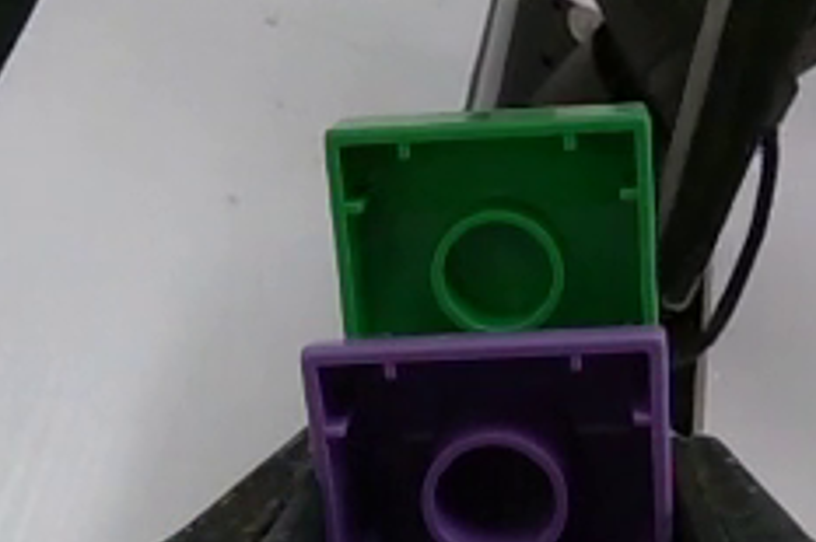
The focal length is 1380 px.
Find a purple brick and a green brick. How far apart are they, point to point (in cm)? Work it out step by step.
Purple brick: pixel (492, 466), depth: about 13.4 cm
Green brick: pixel (485, 222), depth: about 13.5 cm
Offset across the image: about 2.4 cm
Depth offset = 13.5 - 13.4 = 0.1 cm
Total distance = sqrt(offset across the image^2 + depth offset^2) = sqrt(2.4^2 + 0.1^2) = 2.4 cm
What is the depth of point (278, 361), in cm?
44.3
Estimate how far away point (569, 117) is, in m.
0.13
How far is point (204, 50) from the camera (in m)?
0.49
